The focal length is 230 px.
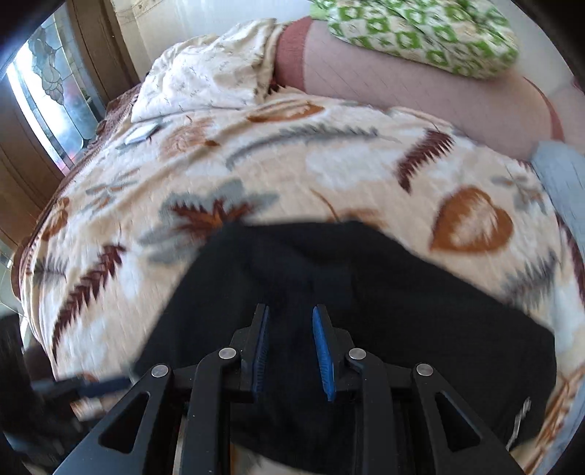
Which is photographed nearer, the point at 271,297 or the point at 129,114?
the point at 271,297

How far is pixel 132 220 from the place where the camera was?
25.5 cm

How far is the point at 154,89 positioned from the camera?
1.301 feet

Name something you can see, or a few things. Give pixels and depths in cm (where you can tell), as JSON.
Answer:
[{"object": "cream pillow", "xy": [212, 83], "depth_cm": 36.1}, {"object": "stained-glass window", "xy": [51, 95]}, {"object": "black pants", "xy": [365, 292], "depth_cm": 15.7}]

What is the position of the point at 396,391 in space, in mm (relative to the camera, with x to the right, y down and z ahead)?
(38, 49, 61)

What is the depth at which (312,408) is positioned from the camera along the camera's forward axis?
0.377ft

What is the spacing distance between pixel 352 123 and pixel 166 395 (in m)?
0.41

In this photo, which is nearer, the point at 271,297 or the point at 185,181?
the point at 271,297

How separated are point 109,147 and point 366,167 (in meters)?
0.62

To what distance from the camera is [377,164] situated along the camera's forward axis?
264 mm

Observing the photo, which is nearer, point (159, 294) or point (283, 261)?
point (283, 261)

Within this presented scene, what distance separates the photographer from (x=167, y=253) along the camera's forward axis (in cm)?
22.1

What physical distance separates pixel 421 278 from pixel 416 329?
0.154 feet

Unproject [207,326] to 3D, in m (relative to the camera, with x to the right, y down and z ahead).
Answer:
(-0.058, 0.054, 0.148)

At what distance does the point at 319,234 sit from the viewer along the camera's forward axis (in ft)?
0.62

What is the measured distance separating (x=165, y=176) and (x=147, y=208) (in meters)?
0.06

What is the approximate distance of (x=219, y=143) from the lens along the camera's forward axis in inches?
12.63

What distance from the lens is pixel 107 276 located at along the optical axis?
0.21 meters
